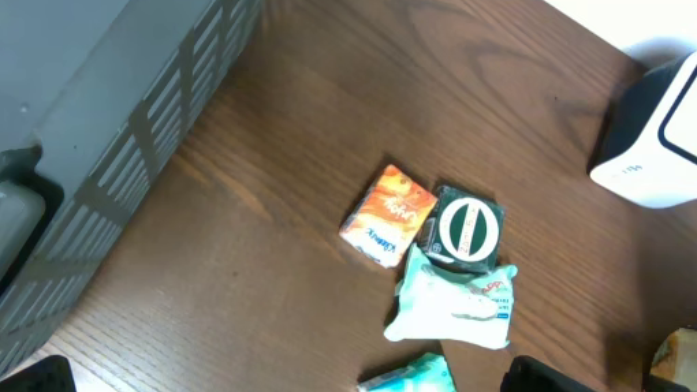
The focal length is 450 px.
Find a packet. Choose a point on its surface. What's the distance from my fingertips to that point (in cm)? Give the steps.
Where the fingertips would meet: at (280, 383), depth: about 9.5 cm
Packet: at (455, 305), depth: about 36.5 cm
Forward = object depth - fingertip depth = 36.5 - 9.5 = 27.0 cm
Right of the fingertips: about 14.1 cm
Down from the fingertips: about 3.1 cm
Distance = sqrt(forward^2 + right^2 + down^2) = sqrt(27.0^2 + 14.1^2 + 3.1^2) = 30.6 cm
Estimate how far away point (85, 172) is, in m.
0.107
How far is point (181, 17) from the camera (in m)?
0.113
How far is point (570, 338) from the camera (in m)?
0.418
